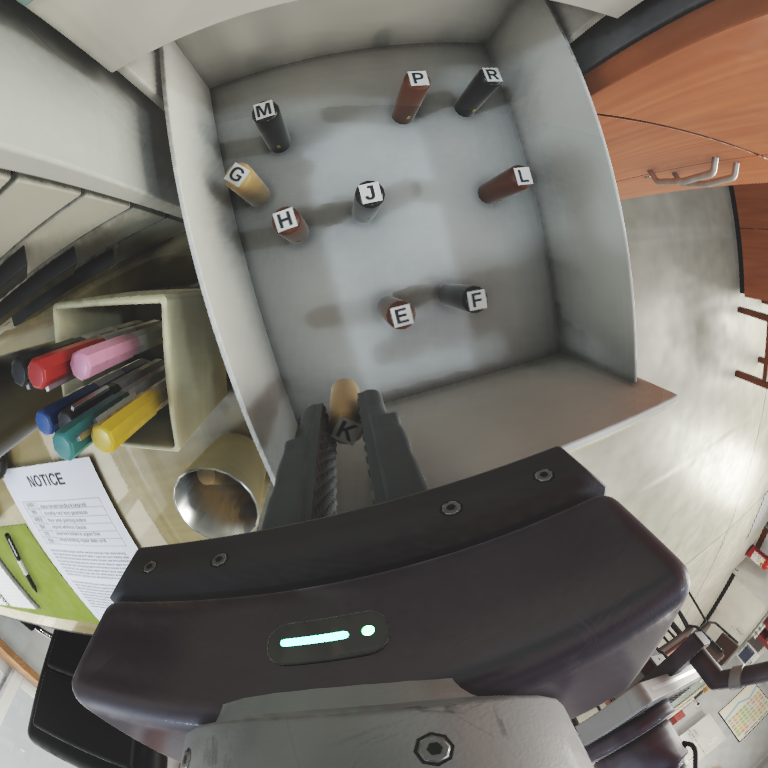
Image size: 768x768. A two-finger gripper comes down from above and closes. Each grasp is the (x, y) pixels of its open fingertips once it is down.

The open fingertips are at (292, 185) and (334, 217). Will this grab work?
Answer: No

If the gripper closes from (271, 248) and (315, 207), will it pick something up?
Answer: Yes

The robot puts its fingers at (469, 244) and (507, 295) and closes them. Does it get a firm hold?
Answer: No

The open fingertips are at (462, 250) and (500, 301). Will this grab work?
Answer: No

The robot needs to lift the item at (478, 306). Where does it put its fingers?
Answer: [[455, 323], [464, 269]]

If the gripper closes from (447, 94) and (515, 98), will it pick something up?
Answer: No

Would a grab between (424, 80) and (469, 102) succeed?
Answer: No

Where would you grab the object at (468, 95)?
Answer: [[453, 78], [497, 109]]

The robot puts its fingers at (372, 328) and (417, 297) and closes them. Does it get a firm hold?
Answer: Yes

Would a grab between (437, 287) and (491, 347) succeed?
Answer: No

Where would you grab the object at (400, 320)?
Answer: [[378, 334], [409, 286]]

